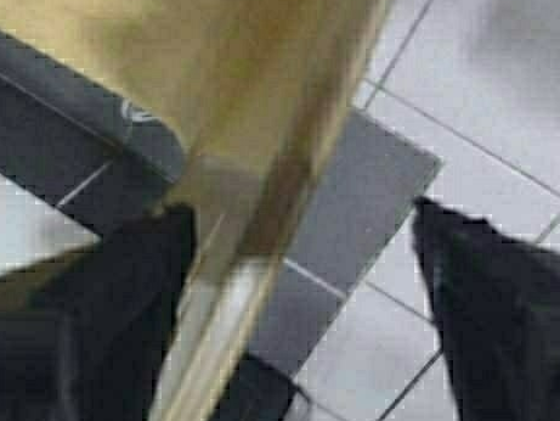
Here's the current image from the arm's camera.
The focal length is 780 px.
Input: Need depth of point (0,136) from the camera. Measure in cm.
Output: 107 cm
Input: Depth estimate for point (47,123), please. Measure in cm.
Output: 112 cm
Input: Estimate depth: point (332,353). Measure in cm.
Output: 125 cm
